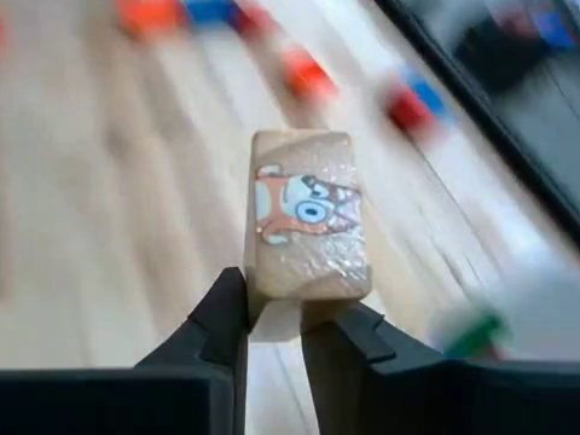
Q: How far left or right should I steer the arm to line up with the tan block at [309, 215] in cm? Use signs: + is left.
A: -0.3
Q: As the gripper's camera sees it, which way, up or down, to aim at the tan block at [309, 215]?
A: up
